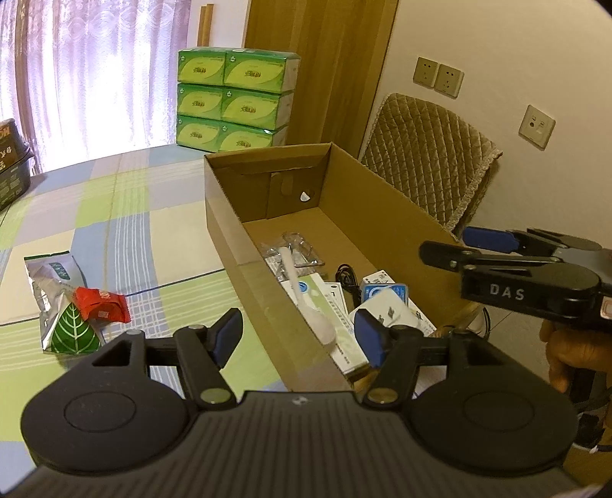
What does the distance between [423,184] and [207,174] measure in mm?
635

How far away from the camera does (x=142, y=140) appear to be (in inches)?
52.00

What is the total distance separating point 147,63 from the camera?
1.05 metres

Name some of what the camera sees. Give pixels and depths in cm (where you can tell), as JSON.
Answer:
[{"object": "green leaf packet", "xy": [73, 331], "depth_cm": 23.1}, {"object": "open cardboard box", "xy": [226, 215], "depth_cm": 29.8}, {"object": "silver pouch", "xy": [48, 276]}, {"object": "white spoon", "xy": [319, 327]}, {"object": "red packet", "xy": [101, 305], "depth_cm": 27.0}, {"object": "quilted chair", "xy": [428, 165], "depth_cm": 73.6}]

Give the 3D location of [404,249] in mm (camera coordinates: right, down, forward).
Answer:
(141, 5, 369)

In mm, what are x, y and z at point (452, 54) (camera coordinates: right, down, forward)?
(441, -553, 606)

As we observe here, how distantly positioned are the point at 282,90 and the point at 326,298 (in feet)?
1.42

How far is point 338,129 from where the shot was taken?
931 mm

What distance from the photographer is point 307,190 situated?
49.9 cm

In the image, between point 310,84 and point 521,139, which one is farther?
point 310,84

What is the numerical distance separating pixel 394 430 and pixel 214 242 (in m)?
0.39

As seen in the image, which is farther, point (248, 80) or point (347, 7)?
point (347, 7)

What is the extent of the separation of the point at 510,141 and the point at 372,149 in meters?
0.46

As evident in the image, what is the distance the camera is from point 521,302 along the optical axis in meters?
0.11

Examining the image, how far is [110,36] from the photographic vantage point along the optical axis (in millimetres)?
851

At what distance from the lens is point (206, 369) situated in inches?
2.82

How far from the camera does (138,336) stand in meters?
0.09

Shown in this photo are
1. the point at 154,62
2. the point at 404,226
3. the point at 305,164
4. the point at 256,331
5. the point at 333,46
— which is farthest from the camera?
the point at 154,62
